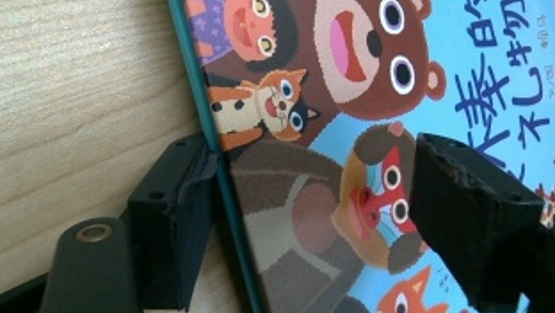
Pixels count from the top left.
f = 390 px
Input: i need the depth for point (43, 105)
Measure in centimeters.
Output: 8.8 cm
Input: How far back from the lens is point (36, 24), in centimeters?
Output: 8.7 cm
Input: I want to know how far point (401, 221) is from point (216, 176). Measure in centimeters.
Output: 6.9 cm
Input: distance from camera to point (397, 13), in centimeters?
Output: 13.1 cm
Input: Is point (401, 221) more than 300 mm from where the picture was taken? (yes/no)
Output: no
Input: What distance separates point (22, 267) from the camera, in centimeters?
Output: 8.4 cm
